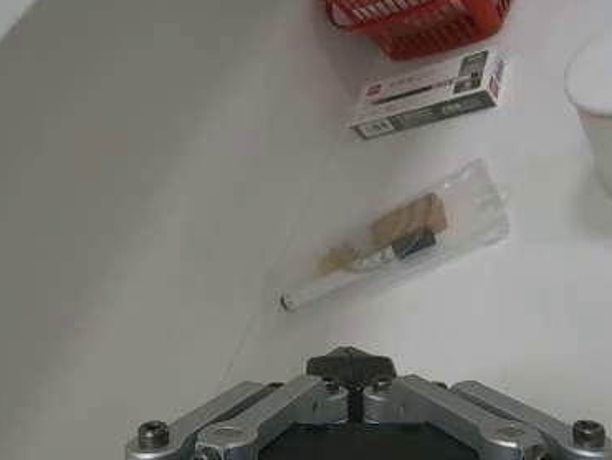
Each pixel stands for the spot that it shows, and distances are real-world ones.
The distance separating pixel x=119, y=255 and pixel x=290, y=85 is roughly 25.2 cm.
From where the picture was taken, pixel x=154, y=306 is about 52.2 cm away.
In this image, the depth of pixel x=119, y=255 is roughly 50.3 cm.
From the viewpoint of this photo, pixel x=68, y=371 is 46.9 cm away.
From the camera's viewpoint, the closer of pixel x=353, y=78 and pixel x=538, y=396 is pixel x=538, y=396.
